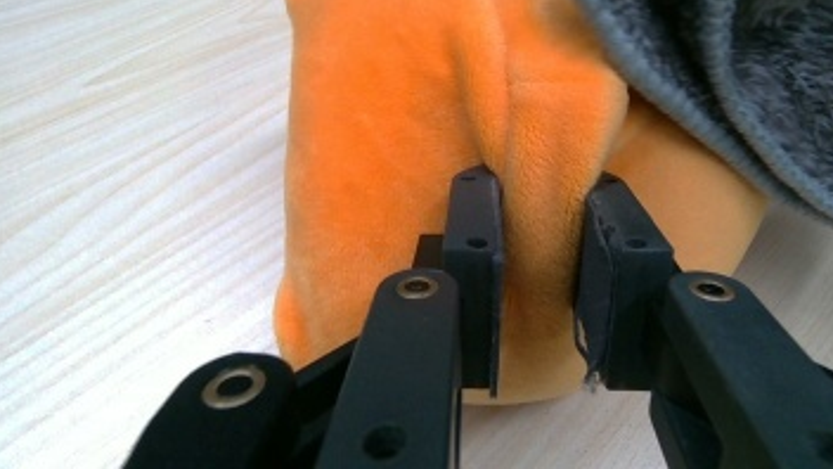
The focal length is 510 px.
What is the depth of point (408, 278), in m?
0.073
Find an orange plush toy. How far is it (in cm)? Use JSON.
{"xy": [453, 74], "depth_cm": 9.4}
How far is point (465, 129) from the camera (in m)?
0.096
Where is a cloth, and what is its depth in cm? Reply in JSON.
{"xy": [779, 22], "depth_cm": 12.6}
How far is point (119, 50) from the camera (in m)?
0.240
